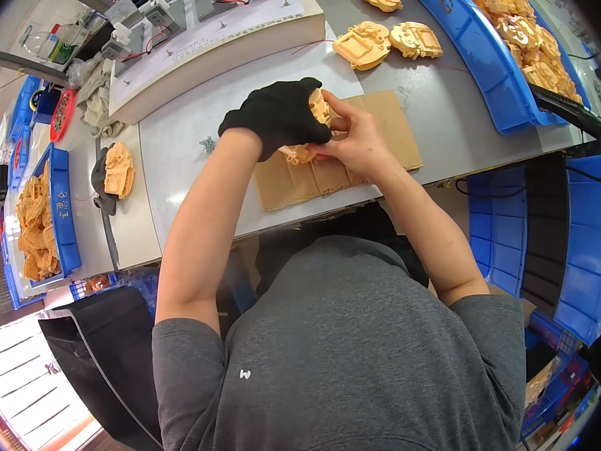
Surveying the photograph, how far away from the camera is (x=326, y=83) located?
0.302m

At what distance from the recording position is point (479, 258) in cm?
92.7

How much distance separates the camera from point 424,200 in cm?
23.7

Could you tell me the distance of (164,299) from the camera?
0.653 ft

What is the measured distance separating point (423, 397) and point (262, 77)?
440 millimetres

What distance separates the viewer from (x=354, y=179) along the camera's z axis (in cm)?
30.9

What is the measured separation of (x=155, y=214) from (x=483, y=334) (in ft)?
1.630

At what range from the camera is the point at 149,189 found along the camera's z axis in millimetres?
348

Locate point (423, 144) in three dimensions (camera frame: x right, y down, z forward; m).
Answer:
(0.188, -0.123, 0.301)

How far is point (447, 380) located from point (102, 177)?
23.02 inches

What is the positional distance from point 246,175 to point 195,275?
0.104 m

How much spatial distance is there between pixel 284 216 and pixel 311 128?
5.40 inches

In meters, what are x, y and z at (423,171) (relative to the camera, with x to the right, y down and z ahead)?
(0.185, -0.080, 0.307)

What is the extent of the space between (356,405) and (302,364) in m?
0.063

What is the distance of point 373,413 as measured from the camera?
11.8cm

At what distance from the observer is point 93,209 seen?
36.6 cm

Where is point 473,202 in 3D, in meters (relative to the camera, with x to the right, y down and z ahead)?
(0.862, -0.116, 0.915)

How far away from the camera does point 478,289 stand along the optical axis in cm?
23.1
